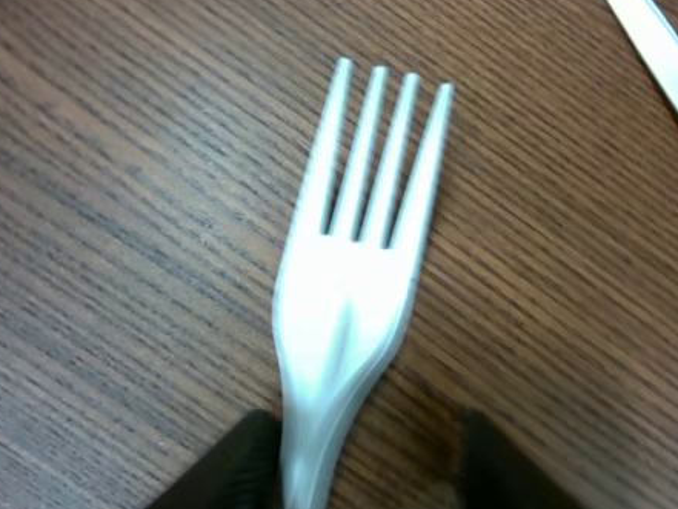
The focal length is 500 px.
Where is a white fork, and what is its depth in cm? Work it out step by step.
Location: (348, 271)
Edges: (276, 284), (407, 316)
Span in pixels = √((407 − 276)² + (316 − 284)²) = 135 px
True span ≈ 2.8 cm
Depth = focal length × true span ÷ span in pixels = 500 × 2.8 ÷ 135 = 10.4 cm
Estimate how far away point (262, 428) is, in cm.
8.5
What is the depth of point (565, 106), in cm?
11.3
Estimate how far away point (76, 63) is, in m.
0.107
